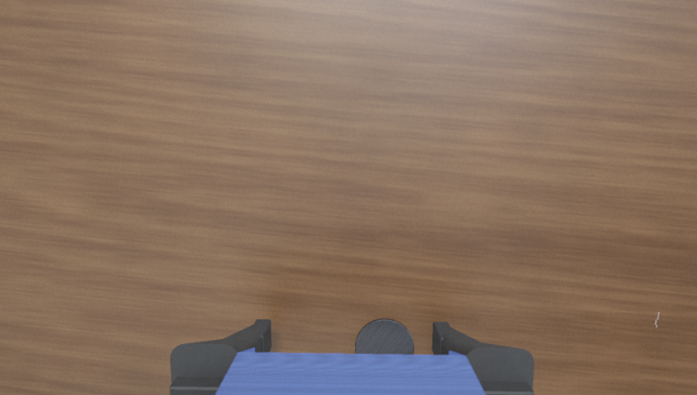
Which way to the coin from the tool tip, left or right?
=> right
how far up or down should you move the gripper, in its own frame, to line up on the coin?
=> down 0.4 cm
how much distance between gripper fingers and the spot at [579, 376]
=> 9.3 cm
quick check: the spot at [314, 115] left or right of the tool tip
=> left
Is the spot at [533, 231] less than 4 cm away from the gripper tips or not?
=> no
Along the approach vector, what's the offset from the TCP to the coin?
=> 0.6 cm
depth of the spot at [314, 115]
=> 16.9 cm
